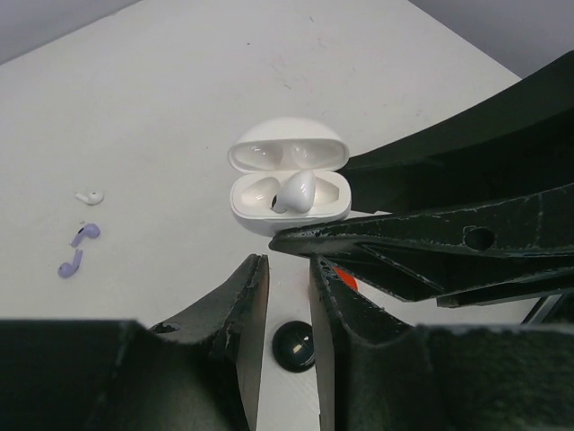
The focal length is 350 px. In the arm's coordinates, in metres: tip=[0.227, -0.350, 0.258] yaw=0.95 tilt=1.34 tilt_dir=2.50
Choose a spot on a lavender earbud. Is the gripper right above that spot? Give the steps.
Lavender earbud: at (66, 269)
Where the gripper would land: (271, 337)
Error right in the picture: about -0.219 m
Error up in the picture: about 0.065 m
Picture right, in the arm's axes = (cos(yaw), sin(yaw)) = (cos(0.95), sin(0.95)) = (0.582, 0.813)
Picture up, in the arm's axes = (-sin(yaw), cos(yaw)) = (-0.813, 0.582)
Move = error right * picture right + error up * picture up = -0.219 * (0.582, 0.813) + 0.065 * (-0.813, 0.582) = (-0.180, -0.140) m
Goal = tip + move = (0.227, -0.350) + (-0.180, -0.140) = (0.047, -0.490) m
Distance to move = sqrt((-0.180)^2 + (-0.140)^2) = 0.228 m
Lined up (within 0.02 m)? 0.228 >= 0.02, so no
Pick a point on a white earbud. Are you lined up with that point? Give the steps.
White earbud: at (296, 197)
Where the gripper would land: (271, 337)
Error right in the picture: about 0.001 m
Error up in the picture: about 0.014 m
Picture right, in the arm's axes = (cos(yaw), sin(yaw)) = (cos(0.95), sin(0.95)) = (0.582, 0.813)
Picture up, in the arm's axes = (-sin(yaw), cos(yaw)) = (-0.813, 0.582)
Move = error right * picture right + error up * picture up = 0.001 * (0.582, 0.813) + 0.014 * (-0.813, 0.582) = (-0.011, 0.009) m
Goal = tip + move = (0.227, -0.350) + (-0.011, 0.009) = (0.216, -0.341) m
Distance to move = sqrt((-0.011)^2 + 0.009^2) = 0.014 m
Lined up (within 0.02 m)? 0.014 < 0.02, so yes
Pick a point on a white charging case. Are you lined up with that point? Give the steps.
White charging case: at (280, 147)
Where the gripper would land: (271, 337)
Error right in the picture: about -0.005 m, after correcting for the viewing angle (in raw pixels, the point is right of the landing spot)
Error up in the picture: about 0.033 m
Picture right, in the arm's axes = (cos(yaw), sin(yaw)) = (cos(0.95), sin(0.95)) = (0.582, 0.813)
Picture up, in the arm's axes = (-sin(yaw), cos(yaw)) = (-0.813, 0.582)
Move = error right * picture right + error up * picture up = -0.005 * (0.582, 0.813) + 0.033 * (-0.813, 0.582) = (-0.030, 0.015) m
Goal = tip + move = (0.227, -0.350) + (-0.030, 0.015) = (0.197, -0.335) m
Distance to move = sqrt((-0.030)^2 + 0.015^2) = 0.034 m
Lined up (within 0.02 m)? 0.034 >= 0.02, so no
